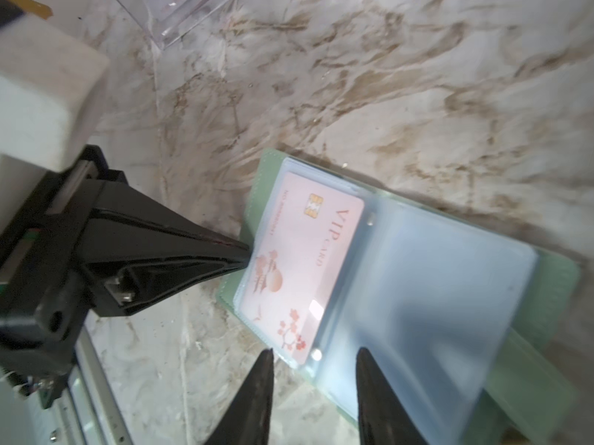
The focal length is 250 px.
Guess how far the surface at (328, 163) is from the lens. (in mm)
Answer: Approx. 147 millimeters.
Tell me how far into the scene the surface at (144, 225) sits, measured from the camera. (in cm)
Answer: Approx. 13.7 centimeters.
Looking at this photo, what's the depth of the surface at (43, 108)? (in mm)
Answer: Approx. 73 millimeters.
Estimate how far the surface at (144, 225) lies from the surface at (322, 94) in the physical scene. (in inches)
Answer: Approx. 4.9 inches.
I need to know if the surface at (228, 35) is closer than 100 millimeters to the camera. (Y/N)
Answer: N.
